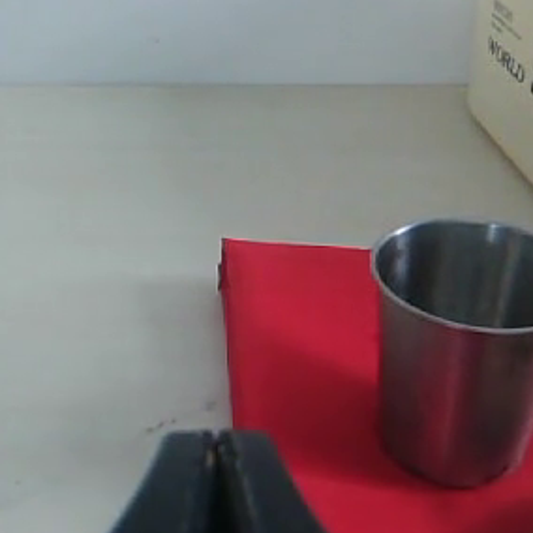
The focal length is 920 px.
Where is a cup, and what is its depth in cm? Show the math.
Pixel: (483, 299)
Opposite edges: (482, 222), (482, 483)
Apparent size = 483 - 222 = 261 px
Real size ≈ 9.7 cm
Depth = focal length × real size / apparent size = 920 × 9.7 / 261 = 34.2 cm
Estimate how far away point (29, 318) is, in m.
0.435
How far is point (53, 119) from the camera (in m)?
0.617
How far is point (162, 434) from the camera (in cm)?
37.0
